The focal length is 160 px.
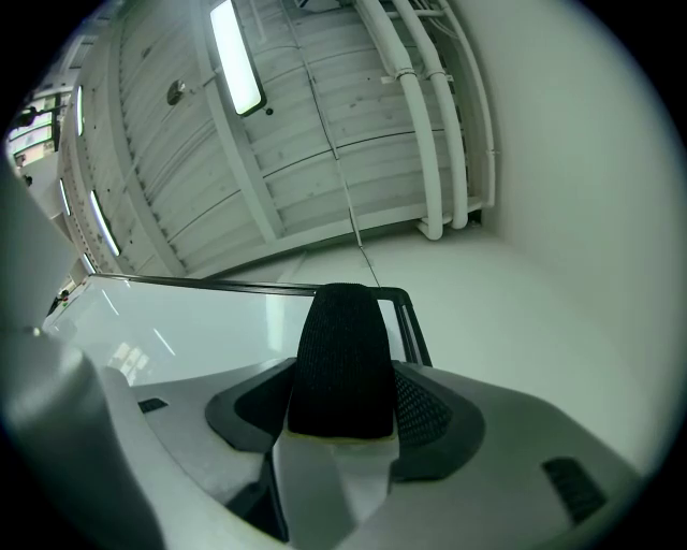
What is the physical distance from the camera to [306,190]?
3.776 feet

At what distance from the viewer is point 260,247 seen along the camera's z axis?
1241mm

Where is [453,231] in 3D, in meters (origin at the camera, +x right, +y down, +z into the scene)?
(0.766, -0.328, 0.968)

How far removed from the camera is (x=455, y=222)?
32.71 inches

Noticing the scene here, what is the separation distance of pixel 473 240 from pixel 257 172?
5.147ft

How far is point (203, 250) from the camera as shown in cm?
151.4

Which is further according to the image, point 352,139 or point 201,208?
point 201,208

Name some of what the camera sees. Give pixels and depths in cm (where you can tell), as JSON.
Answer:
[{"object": "tube light", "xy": [238, 54]}, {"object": "ribbed ceiling", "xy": [322, 140], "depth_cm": 93.7}]

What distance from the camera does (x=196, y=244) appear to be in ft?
4.820

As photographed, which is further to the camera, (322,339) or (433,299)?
(433,299)

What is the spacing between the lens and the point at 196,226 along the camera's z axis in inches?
52.85

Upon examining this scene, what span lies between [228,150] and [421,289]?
145.9cm

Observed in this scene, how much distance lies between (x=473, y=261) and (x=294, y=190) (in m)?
1.283

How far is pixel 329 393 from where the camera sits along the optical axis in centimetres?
8.6

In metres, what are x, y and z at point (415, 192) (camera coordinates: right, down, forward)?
(0.563, -0.658, 1.093)

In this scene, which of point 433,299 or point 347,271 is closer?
point 433,299

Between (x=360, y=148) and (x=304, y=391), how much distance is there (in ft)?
4.343

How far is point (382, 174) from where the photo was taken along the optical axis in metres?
1.049
